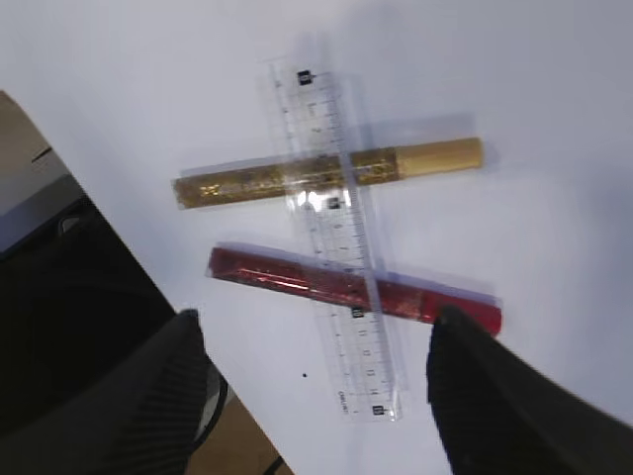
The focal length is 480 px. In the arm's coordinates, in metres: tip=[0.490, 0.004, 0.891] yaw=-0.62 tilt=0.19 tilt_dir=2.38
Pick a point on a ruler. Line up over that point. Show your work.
Ruler: pixel (335, 238)
Spot straight below the gripper: (349, 202)
Gap right in the picture ≈ -0.006 m
Gap up in the picture ≈ -0.018 m
Picture right, in the arm's axes = (cos(yaw), sin(yaw)) = (cos(-0.62), sin(-0.62)) = (0.814, -0.581)
Picture up, in the arm's axes = (-sin(yaw), cos(yaw)) = (0.581, 0.814)
Move = gap right × picture right + gap up × picture up = -0.006 × (0.814, -0.581) + (-0.018) × (0.581, 0.814) = (-0.015, -0.011) m
Target = tip + move = (0.490, 0.004) + (-0.015, -0.011) = (0.475, -0.007) m
Distance to move = √((-0.015)² + (-0.011)²) = 0.019 m
Lined up already (within 0.02 m)? 0.019 < 0.02, so yes
